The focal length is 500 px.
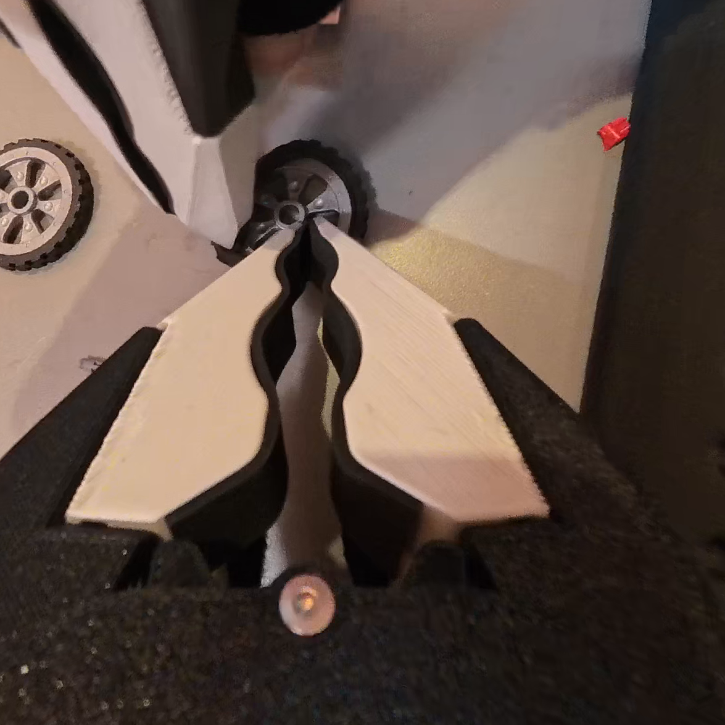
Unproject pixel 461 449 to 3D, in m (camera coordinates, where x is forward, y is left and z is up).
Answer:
(0.076, -0.013, -0.011)

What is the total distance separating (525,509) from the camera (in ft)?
0.231

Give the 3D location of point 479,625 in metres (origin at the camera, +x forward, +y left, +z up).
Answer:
(0.056, -0.011, -0.025)

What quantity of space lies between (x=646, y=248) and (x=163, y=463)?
0.125 m

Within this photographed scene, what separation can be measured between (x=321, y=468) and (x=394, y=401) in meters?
0.073

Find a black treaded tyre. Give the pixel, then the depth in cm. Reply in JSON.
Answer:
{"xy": [305, 197], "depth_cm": 14.4}

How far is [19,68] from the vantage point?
158 mm

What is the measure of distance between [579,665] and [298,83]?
162 mm

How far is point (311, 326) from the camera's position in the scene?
15.0 centimetres

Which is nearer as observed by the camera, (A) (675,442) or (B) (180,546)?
(B) (180,546)

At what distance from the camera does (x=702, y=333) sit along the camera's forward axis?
126mm

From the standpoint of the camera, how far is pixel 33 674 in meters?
0.049

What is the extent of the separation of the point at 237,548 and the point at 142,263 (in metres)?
0.111

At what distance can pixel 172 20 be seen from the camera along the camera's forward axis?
58 mm

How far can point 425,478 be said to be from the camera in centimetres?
7.2

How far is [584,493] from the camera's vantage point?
7.3 cm
